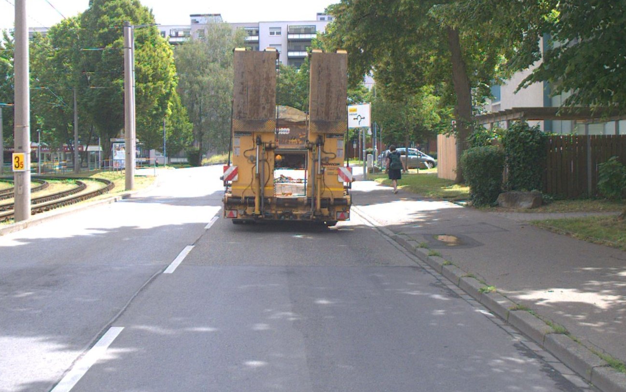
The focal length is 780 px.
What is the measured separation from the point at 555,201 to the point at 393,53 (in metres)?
12.7

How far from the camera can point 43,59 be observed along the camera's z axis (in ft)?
241

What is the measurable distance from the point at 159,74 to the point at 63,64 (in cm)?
1484

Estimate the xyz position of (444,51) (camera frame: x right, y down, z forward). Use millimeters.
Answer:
(4476, -4688, 26417)

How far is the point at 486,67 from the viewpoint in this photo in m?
28.4

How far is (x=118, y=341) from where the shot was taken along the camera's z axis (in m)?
6.47

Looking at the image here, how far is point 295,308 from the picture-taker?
26.1 ft

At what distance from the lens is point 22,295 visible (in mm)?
8451

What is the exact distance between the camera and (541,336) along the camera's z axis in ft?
22.3

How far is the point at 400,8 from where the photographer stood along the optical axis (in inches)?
1037

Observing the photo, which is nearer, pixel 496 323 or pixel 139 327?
pixel 139 327

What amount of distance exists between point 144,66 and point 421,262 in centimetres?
5275

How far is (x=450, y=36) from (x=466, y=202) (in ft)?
31.2

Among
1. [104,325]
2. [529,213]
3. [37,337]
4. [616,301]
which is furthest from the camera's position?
[529,213]

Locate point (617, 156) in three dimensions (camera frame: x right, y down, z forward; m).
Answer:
(7.37, -0.91, 19.08)

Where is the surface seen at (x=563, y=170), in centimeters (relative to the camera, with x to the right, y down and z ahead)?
(639, -62, 2002)

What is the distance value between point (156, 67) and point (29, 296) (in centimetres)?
5567

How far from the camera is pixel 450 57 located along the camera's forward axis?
28711 millimetres

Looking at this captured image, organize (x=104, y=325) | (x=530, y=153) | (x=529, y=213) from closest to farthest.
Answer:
(x=104, y=325) < (x=529, y=213) < (x=530, y=153)

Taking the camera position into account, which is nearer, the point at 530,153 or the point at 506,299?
the point at 506,299

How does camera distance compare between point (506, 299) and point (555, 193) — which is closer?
point (506, 299)

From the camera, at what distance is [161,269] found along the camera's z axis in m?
10.5

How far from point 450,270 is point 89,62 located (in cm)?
5786
